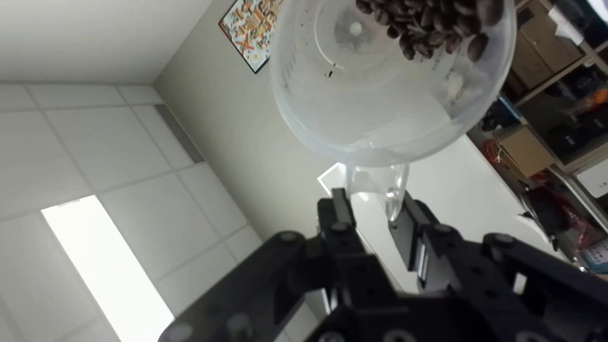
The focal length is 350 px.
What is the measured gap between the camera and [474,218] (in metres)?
2.346

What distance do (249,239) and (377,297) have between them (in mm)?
3175

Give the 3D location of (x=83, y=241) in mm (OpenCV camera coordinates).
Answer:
(-1360, 431, 2148)

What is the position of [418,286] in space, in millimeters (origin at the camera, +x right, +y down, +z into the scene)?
(43, 44, 132)

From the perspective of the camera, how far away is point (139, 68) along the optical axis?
9.811 ft

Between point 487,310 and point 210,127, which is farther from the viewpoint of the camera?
point 210,127

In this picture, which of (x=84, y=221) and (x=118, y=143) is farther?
(x=118, y=143)

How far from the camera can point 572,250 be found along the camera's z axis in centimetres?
176.8

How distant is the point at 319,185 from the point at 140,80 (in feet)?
6.163

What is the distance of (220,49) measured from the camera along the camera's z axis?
2.928 metres

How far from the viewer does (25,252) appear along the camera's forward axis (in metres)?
1.906

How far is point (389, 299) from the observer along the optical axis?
0.284ft

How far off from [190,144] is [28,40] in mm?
1397

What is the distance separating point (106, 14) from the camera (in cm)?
231.9

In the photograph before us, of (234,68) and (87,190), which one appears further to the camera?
(234,68)

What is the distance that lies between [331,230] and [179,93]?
11.175 feet

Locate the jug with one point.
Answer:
[370,114]

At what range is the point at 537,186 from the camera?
6.281 feet
